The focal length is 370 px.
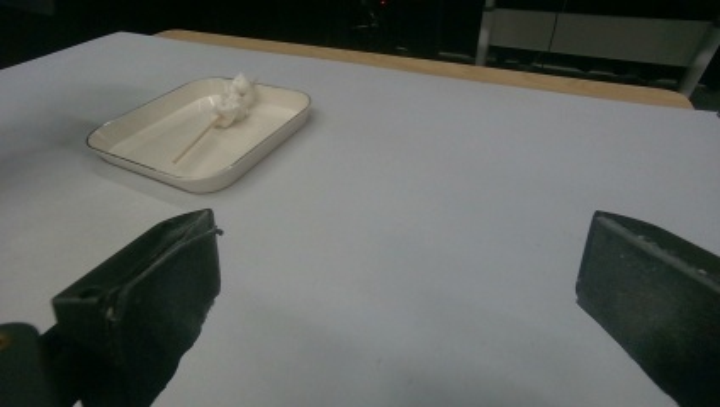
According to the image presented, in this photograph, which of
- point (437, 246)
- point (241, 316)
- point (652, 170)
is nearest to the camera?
point (241, 316)

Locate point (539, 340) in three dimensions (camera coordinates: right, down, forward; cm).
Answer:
(8.3, 6.3, 16.9)

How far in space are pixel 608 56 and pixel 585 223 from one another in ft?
5.210

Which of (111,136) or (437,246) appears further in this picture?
(111,136)

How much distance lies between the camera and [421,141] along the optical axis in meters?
0.304

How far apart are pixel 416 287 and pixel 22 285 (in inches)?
8.76

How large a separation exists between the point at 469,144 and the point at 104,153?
0.287 meters

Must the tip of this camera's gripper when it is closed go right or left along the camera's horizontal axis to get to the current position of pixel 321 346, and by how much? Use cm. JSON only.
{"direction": "left", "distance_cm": 2.6}

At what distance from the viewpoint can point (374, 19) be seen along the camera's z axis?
1833 millimetres

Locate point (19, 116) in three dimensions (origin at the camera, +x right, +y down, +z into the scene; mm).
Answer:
(-353, -91, 381)

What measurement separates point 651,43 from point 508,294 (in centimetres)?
165.0

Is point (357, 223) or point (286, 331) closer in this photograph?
point (286, 331)

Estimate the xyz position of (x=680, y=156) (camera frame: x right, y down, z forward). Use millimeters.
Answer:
(236, -34, 269)

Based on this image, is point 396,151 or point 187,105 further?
point 187,105

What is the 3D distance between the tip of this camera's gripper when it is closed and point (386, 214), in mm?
128

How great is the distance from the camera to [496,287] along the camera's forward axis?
0.630 feet

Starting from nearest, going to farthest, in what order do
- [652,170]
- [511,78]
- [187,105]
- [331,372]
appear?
1. [331,372]
2. [652,170]
3. [187,105]
4. [511,78]

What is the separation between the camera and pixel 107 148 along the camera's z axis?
314 mm

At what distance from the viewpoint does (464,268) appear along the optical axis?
0.203 m

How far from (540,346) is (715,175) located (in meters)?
0.201

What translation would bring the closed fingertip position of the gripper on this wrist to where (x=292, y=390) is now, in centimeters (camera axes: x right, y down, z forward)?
(-3.7, 7.4, 4.5)

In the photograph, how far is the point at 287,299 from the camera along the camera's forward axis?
19.3cm

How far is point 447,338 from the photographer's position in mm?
172

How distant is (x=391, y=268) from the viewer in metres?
0.205

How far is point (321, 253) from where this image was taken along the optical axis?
0.217m

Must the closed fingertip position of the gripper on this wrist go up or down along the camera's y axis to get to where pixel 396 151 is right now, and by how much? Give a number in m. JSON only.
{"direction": "up", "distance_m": 0.048}

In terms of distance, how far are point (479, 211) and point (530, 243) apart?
3.7cm
